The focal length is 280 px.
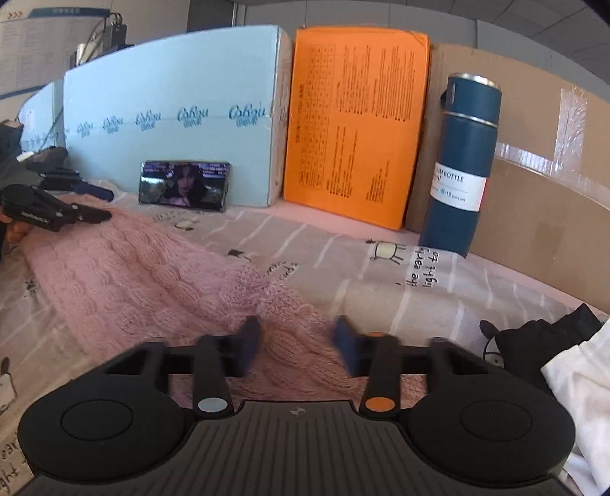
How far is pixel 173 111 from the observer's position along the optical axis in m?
0.373

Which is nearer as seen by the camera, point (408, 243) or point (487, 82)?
point (487, 82)

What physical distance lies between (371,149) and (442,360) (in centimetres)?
34.6

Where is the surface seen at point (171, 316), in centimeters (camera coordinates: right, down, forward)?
(-8.3, 4.2, 17.5)

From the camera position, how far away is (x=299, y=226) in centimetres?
35.4

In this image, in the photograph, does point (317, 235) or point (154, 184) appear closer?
point (317, 235)

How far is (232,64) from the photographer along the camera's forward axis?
33.1 cm

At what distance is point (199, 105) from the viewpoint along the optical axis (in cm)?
36.5

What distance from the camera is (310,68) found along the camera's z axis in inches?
13.99

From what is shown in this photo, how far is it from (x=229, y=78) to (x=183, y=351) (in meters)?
0.385

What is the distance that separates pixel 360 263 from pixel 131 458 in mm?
268

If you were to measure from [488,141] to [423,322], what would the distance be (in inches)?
7.85

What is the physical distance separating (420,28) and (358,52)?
386.7cm

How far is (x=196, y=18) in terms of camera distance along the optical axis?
2518 millimetres

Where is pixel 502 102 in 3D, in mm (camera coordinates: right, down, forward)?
(258, -189, 247)

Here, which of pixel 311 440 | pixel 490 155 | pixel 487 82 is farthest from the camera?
pixel 490 155

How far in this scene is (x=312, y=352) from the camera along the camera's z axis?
14.6 centimetres

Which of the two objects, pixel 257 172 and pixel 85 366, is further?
pixel 257 172

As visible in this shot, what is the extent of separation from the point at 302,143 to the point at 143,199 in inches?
10.67

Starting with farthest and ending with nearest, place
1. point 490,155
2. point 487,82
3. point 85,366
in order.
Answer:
point 490,155
point 487,82
point 85,366

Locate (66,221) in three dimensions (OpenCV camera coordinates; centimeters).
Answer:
(-23.0, -3.3, 21.8)

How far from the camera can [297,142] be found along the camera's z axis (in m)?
0.417

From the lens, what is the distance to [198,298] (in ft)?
0.615
